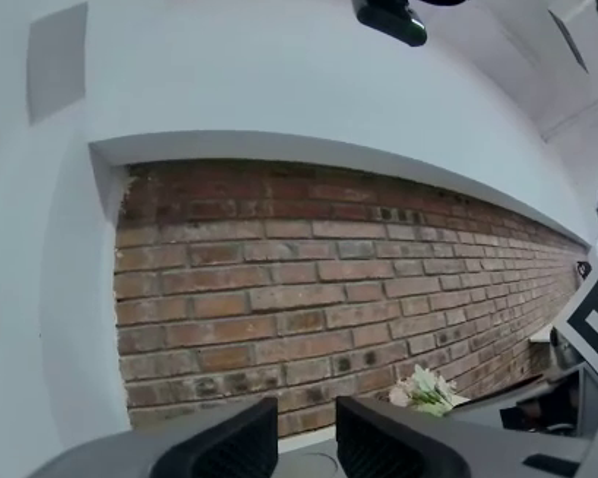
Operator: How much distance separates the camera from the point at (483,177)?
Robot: 72.1 cm.
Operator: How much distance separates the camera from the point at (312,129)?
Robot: 50.5 cm.
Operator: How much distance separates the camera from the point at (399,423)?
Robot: 5.6 cm.
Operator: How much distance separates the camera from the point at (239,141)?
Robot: 48.2 cm.
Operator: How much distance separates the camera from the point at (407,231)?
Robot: 68.1 cm.
